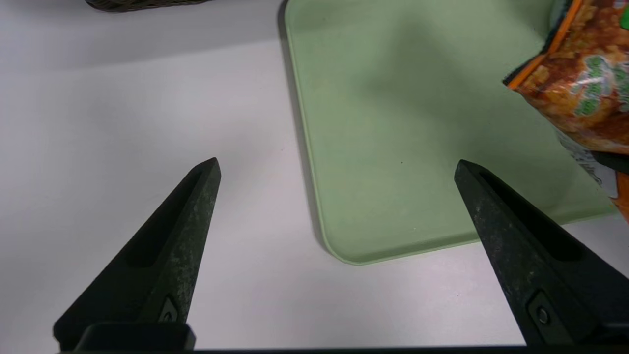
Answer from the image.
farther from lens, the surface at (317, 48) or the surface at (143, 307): surface at (317, 48)
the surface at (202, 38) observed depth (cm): 31
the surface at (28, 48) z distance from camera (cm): 29
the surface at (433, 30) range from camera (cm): 32
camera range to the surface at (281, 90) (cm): 31
